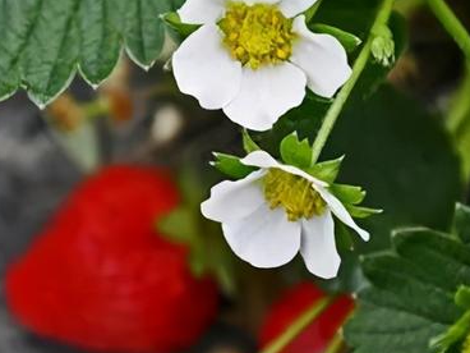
Please determine how far apart the white strawberry flower located at (x=254, y=49) and the red strawberry located at (x=113, y=271) are.
=> Close to 12.0 cm.
Determine the physical width of the yellow flower center located at (x=257, y=33).
=> That'd be about 1.1 cm.
Check whether the width of the red strawberry located at (x=113, y=271) is under 9 cm.
=> yep
How much jaw opening does the white petal located at (x=207, y=68) require?
=> About 1.1 cm, judging by the image.
What is the distance between the white petal located at (x=207, y=68) and the yellow flower center located at (x=257, y=33), measured point to point?
=> That's roughly 0.8 cm.
